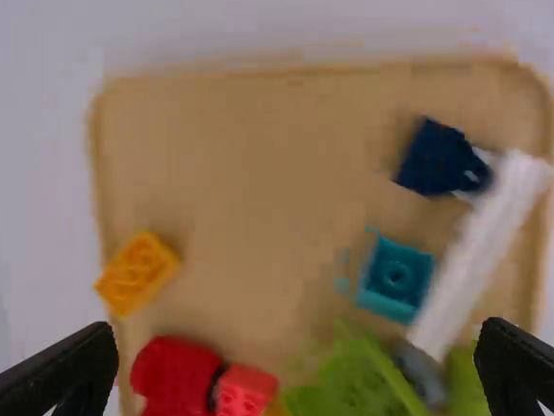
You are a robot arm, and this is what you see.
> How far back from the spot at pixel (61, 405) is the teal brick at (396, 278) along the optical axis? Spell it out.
ten centimetres
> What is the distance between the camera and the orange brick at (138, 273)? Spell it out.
twenty-five centimetres
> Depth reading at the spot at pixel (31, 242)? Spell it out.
thirty-one centimetres
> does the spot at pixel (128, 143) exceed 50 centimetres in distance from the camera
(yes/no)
no
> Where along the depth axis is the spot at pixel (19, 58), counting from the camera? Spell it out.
twenty-seven centimetres
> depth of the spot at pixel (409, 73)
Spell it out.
eighteen centimetres
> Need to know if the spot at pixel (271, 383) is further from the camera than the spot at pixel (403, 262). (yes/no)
yes
